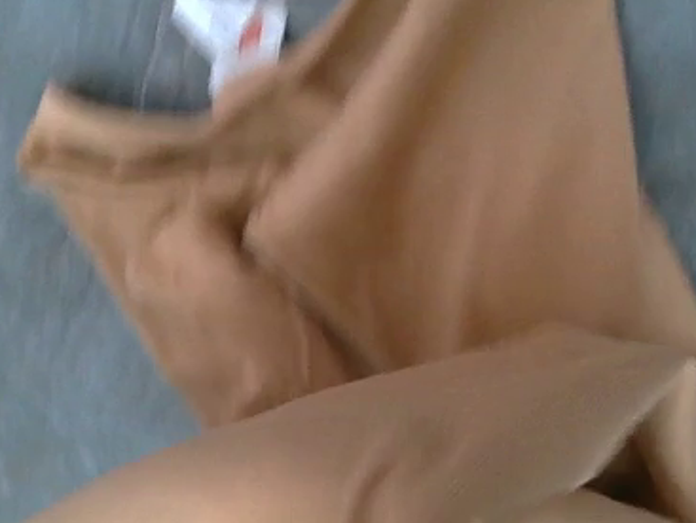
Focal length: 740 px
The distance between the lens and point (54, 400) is 15 in.
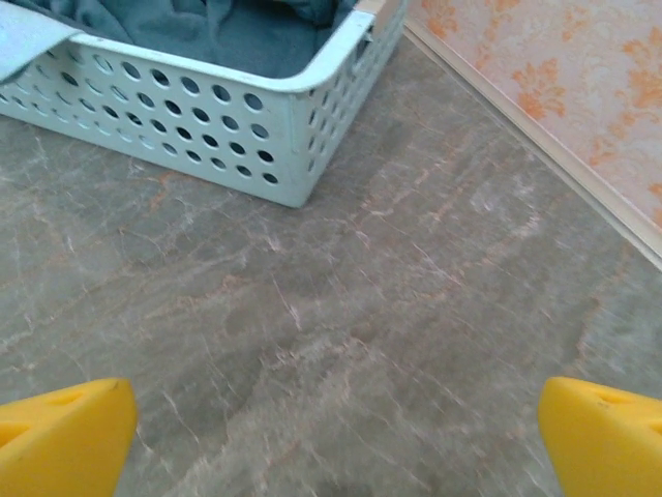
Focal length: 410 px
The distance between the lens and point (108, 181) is 9 in.
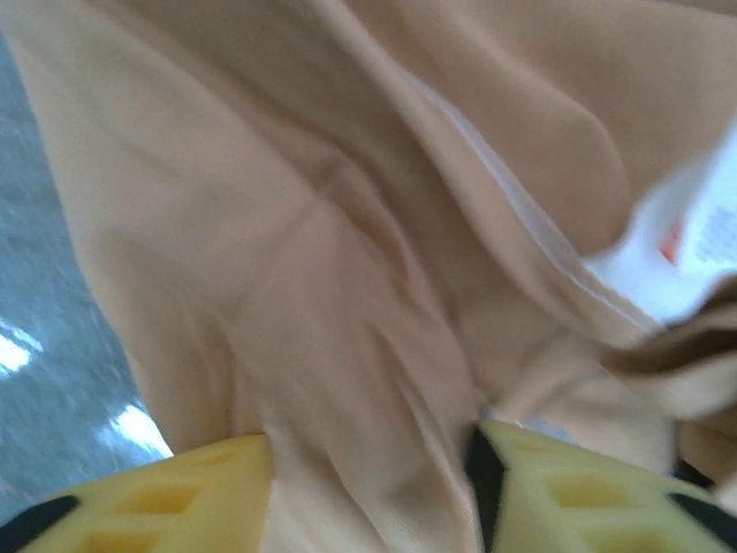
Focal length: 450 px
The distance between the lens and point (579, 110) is 3 in.
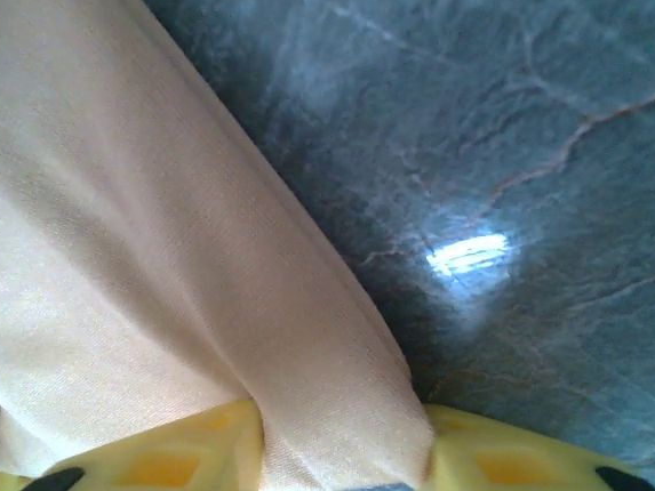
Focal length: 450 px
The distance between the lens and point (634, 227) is 2 in.
